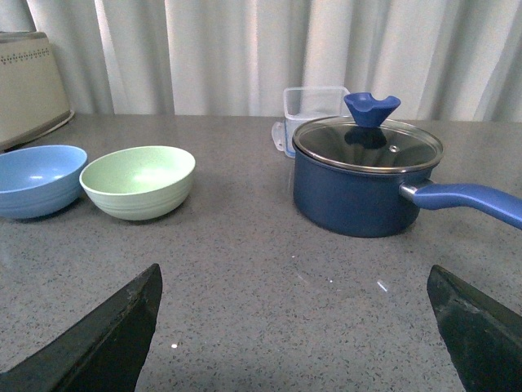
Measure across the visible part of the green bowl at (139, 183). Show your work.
Real size ≈ 12.5 cm
Edge pixels: (81, 183), (192, 183)
Apparent size = 192 - 81 = 111 px
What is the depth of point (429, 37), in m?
0.657
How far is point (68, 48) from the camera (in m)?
0.717
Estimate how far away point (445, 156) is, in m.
0.577
